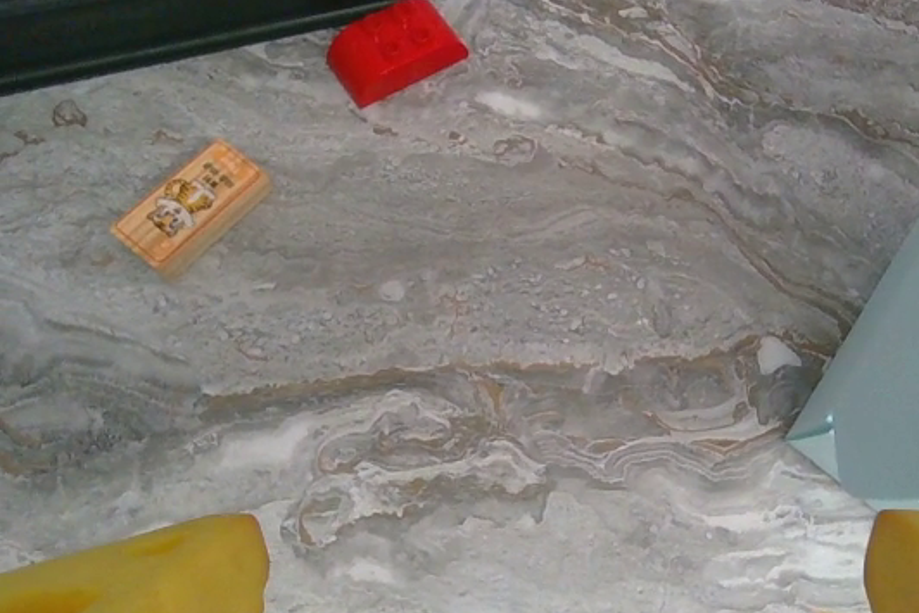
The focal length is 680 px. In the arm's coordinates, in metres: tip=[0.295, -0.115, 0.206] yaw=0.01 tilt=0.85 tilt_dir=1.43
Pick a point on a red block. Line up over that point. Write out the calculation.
Red block: at (398, 45)
Where the gripper would land: (483, 569)
Offset right in the image ~ -0.053 m
Offset up in the image ~ 0.233 m
Image right, in the arm's axes = (cos(yaw), sin(yaw)) = (cos(0.01), sin(0.01)) = (1.000, 0.010)
Image up, in the arm's axes = (-sin(yaw), cos(yaw)) = (-0.010, 1.000)
Move = offset right * image right + offset up * image up = -0.053 * (1.000, 0.010) + 0.233 * (-0.010, 1.000) = (-0.055, 0.232) m
New position = tip + move = (0.295, -0.115) + (-0.055, 0.232) = (0.240, 0.117) m
Distance to move = sqrt((-0.055)**2 + 0.232**2) = 0.238 m
Lined up already (within 0.02 m)? 0.238 >= 0.02, so no
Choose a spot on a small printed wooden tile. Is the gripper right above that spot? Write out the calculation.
Small printed wooden tile: at (218, 189)
Where the gripper would land: (483, 569)
Offset right in the image ~ -0.122 m
Offset up in the image ~ 0.150 m
Image right, in the arm's axes = (cos(yaw), sin(yaw)) = (cos(0.01), sin(0.01)) = (1.000, 0.010)
Image up, in the arm's axes = (-sin(yaw), cos(yaw)) = (-0.010, 1.000)
Move = offset right * image right + offset up * image up = -0.122 * (1.000, 0.010) + 0.150 * (-0.010, 1.000) = (-0.123, 0.149) m
New position = tip + move = (0.295, -0.115) + (-0.123, 0.149) = (0.172, 0.034) m
Distance to move = sqrt((-0.123)**2 + 0.149**2) = 0.193 m
Lined up (within 0.02 m)? 0.193 >= 0.02, so no
